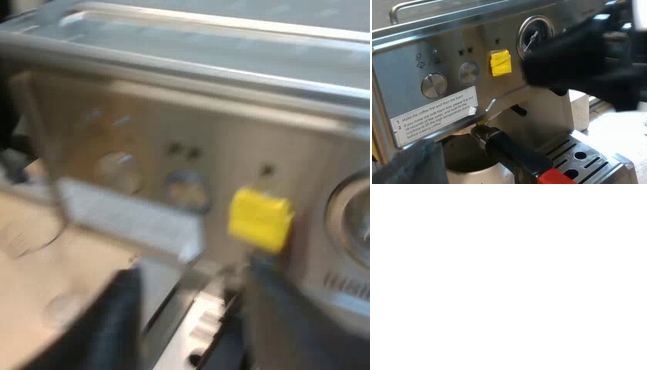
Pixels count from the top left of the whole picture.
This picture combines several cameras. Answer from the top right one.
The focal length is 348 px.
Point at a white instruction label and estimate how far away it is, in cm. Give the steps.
Location: (433, 116)
Edges: (393, 133), (477, 100)
Apparent size = sqrt((477 - 393)^2 + (133 - 100)^2) = 90 px
Actual size: about 6.9 cm
Distance = focal length * actual size / apparent size = 348 * 6.9 / 90 = 26.7 cm
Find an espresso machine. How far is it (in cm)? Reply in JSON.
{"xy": [451, 45], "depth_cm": 26.6}
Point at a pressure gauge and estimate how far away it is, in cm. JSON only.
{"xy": [533, 34], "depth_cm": 32.4}
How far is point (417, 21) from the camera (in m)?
0.244
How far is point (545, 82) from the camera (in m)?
0.242
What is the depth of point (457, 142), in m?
0.411
